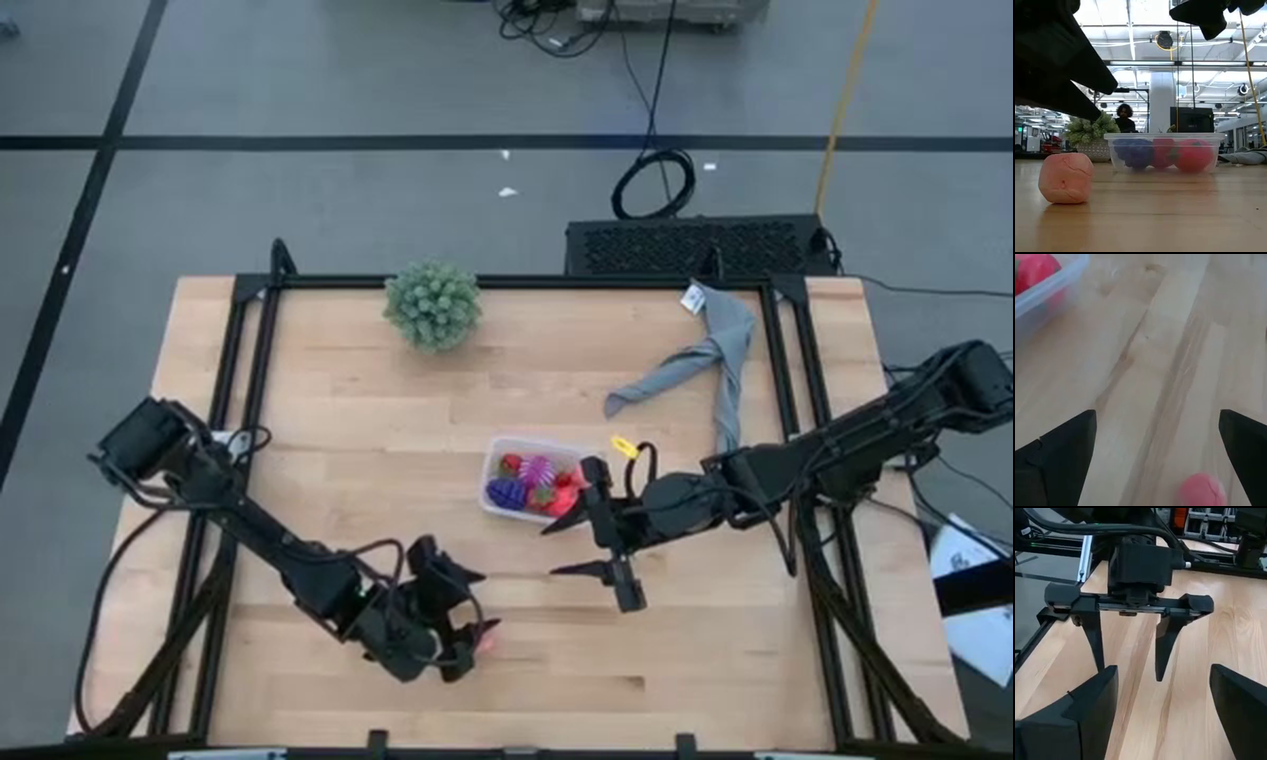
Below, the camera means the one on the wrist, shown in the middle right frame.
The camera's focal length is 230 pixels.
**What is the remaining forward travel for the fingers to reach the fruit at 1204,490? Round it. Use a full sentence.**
For the fingertips to be even with the fruit at 1204,490, the arm must advance 2 centimeters.

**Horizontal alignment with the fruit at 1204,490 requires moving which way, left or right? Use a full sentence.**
Compared with the jaws, the fruit at 1204,490 is off to the right.

